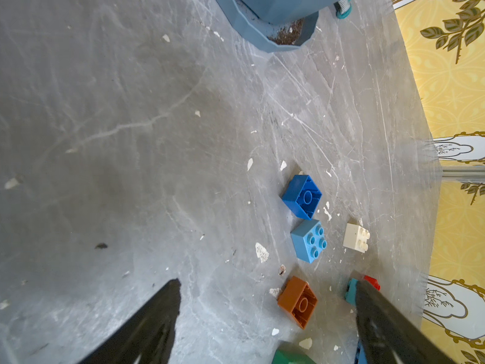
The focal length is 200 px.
tool tip to the orange-brown brick at (x=298, y=300), distance please
Tell me briefly.
Answer:
5.2 inches in a straight line.
tool tip to the white brick at (x=356, y=237), distance please
Tell me briefly.
Answer:
9.0 inches in a straight line.
